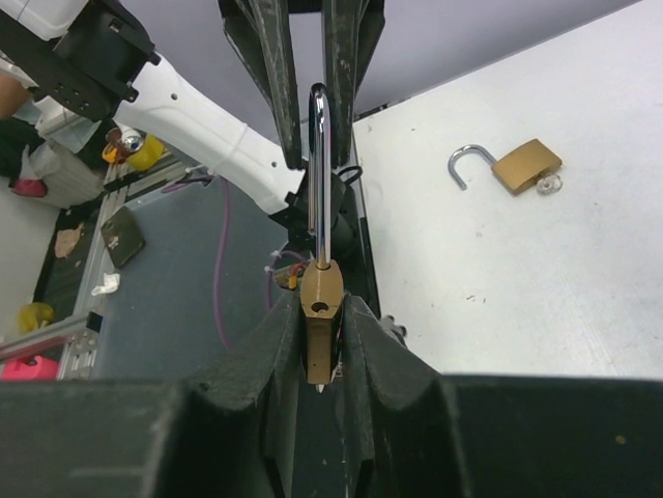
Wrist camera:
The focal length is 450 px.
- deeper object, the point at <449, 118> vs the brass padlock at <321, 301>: the point at <449, 118>
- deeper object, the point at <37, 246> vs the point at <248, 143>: the point at <37, 246>
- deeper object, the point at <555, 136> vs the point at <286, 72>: the point at <555, 136>
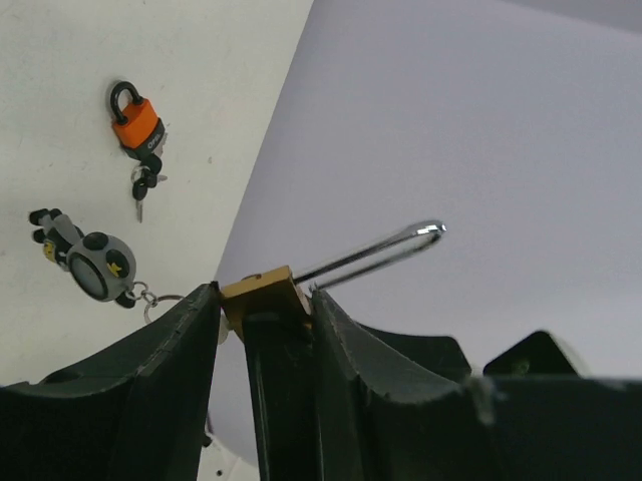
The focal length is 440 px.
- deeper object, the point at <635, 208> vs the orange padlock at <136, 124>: the point at <635, 208>
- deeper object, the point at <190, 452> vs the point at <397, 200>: the point at <397, 200>
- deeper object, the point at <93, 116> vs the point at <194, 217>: the point at <194, 217>
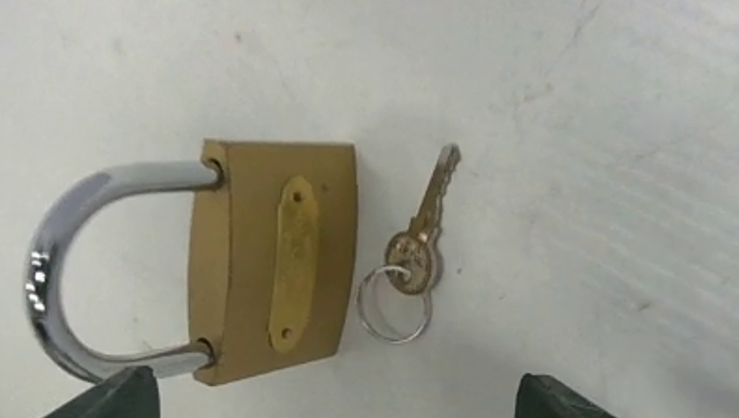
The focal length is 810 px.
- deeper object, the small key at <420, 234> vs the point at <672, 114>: the small key at <420, 234>
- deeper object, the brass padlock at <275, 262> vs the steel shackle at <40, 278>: the brass padlock
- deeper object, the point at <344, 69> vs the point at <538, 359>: the point at <344, 69>
